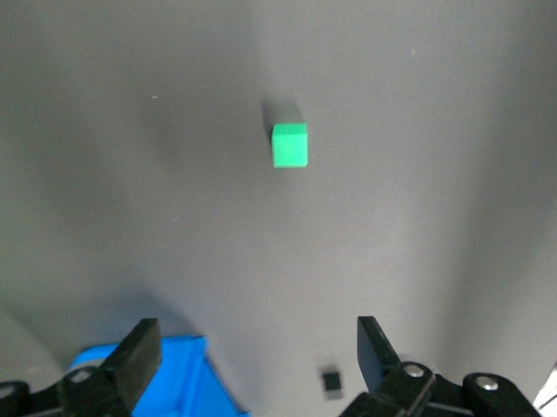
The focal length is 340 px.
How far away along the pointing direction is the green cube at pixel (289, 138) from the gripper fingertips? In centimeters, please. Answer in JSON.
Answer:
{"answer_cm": 19.7}
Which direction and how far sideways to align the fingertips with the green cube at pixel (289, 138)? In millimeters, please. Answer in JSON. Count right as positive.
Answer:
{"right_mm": 18}
